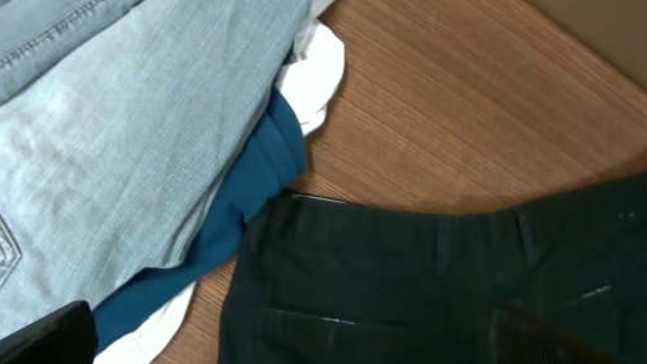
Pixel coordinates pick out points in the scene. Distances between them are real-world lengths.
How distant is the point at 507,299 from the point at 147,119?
1.115 feet

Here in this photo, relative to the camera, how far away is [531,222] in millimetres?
381

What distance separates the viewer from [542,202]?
384 mm

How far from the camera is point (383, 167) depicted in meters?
0.36

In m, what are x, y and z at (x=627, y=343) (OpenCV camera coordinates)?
(0.277, 0.147, 0.390)

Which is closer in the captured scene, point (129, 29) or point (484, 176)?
point (129, 29)

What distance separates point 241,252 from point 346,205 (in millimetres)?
97

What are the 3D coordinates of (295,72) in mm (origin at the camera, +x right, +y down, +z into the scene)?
(-23, -88, 323)

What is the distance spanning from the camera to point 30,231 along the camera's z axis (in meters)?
0.27

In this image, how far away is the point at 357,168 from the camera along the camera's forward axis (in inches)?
14.00

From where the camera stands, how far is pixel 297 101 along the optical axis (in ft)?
1.06

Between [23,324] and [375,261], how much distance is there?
0.870 feet

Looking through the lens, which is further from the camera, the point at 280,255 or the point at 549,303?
the point at 549,303

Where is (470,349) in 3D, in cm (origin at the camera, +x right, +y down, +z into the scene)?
(12.5, 14.3, 35.7)

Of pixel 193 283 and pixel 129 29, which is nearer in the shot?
pixel 129 29

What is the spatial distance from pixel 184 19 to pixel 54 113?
0.12 metres

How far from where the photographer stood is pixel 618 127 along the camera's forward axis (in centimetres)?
40.1

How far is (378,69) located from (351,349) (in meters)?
0.24

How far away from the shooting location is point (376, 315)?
351 mm

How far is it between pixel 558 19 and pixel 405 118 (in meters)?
0.17

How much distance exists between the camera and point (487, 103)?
0.38m
